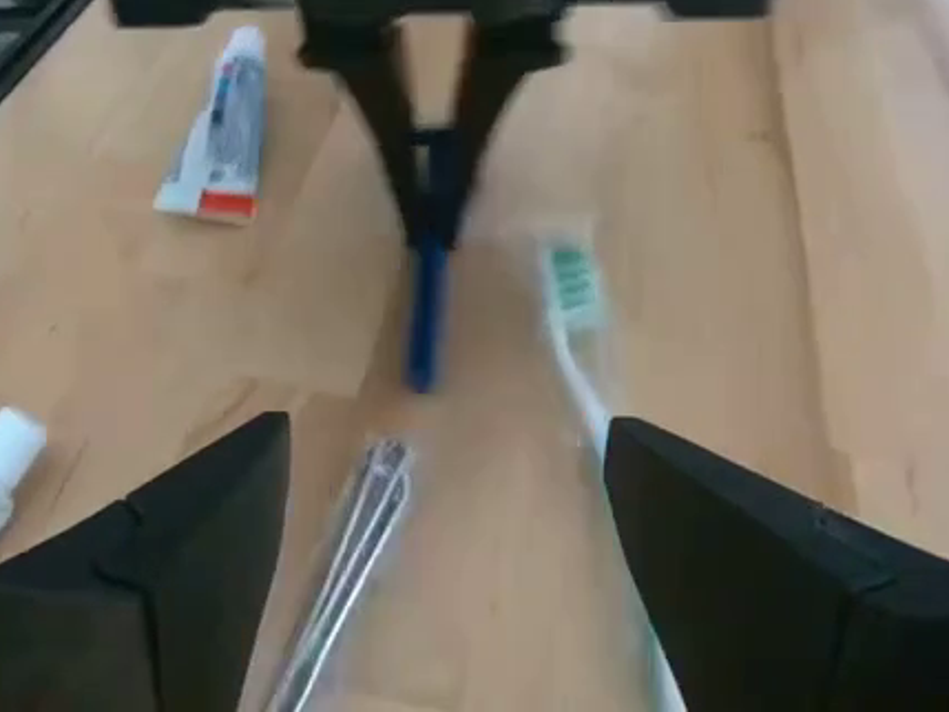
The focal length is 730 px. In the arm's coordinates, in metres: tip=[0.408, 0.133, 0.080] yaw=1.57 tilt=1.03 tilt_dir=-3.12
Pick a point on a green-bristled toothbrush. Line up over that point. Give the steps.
Green-bristled toothbrush: at (574, 284)
Where the gripper would land: (447, 620)
Error right in the picture ≈ 0.047 m
Error up in the picture ≈ 0.105 m
Picture right, in the arm's axes = (cos(yaw), sin(yaw)) = (cos(1.57), sin(1.57)) = (0.001, 1.000)
Picture up, in the arm's axes = (-sin(yaw), cos(yaw)) = (-1.000, 0.001)
Move = error right × picture right + error up × picture up = 0.047 × (0.001, 1.000) + 0.105 × (-1.000, 0.001) = (-0.105, 0.047) m
New position = tip + move = (0.408, 0.133) + (-0.105, 0.047) = (0.303, 0.180) m
Distance to move = √((-0.105)² + 0.047²) = 0.115 m
Lined up before moving (within 0.02 m)? 0.115 ≥ 0.02, so no
